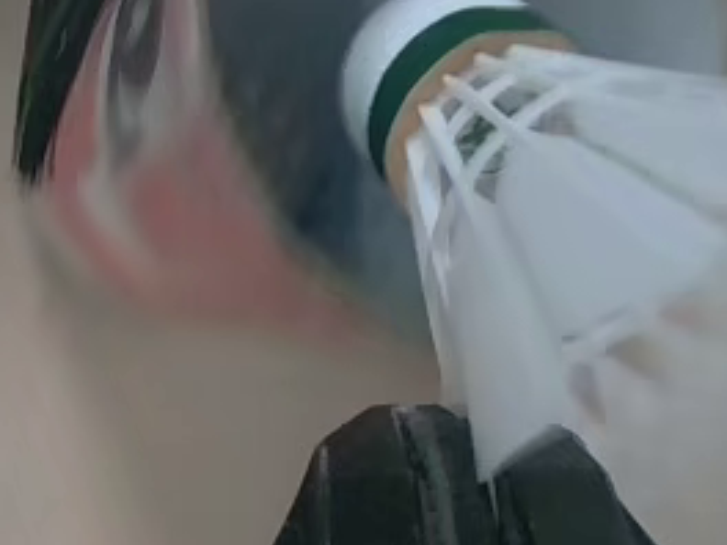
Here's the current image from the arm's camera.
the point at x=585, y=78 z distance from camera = 11.2 centimetres
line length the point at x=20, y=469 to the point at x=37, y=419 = 1.1 centimetres
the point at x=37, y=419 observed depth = 20.7 centimetres
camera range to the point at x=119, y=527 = 20.6 centimetres
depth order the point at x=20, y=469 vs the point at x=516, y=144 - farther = the point at x=20, y=469
